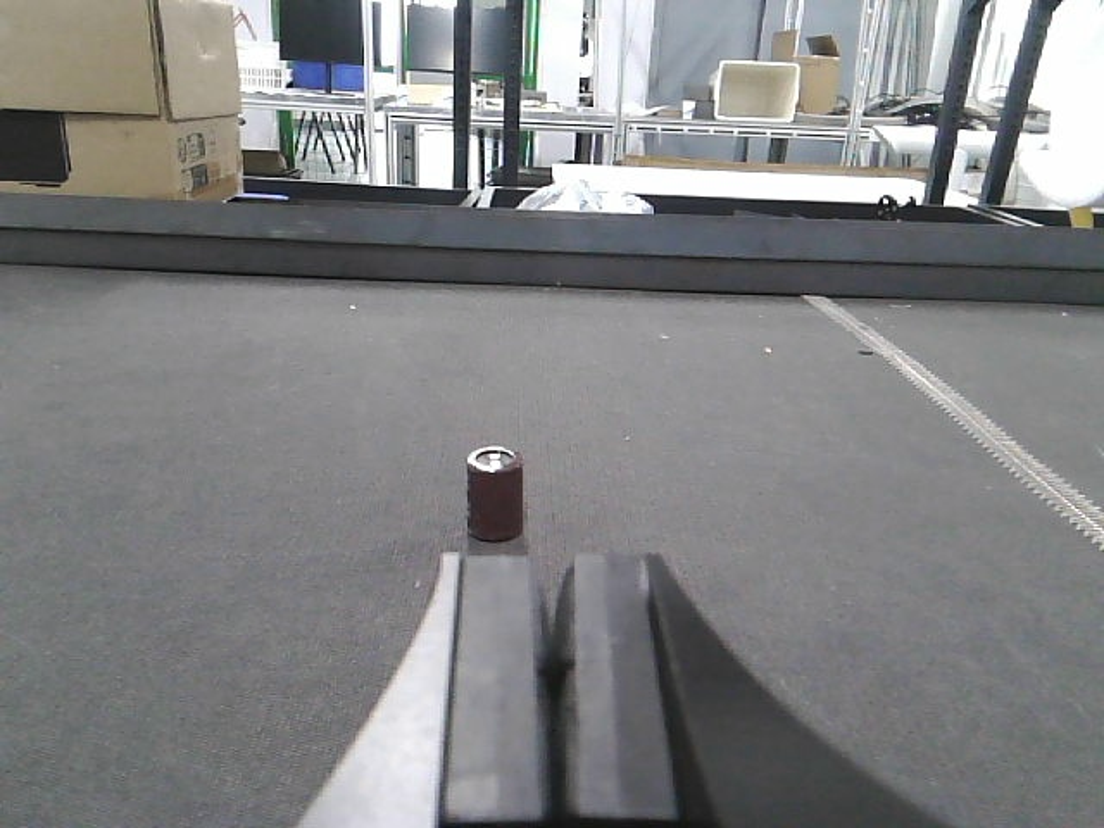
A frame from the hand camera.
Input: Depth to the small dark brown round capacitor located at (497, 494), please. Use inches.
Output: About 16.7 inches
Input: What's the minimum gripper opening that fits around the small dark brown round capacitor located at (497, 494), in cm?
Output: About 2.8 centimetres
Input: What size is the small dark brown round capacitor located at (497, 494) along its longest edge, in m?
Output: About 0.050 metres
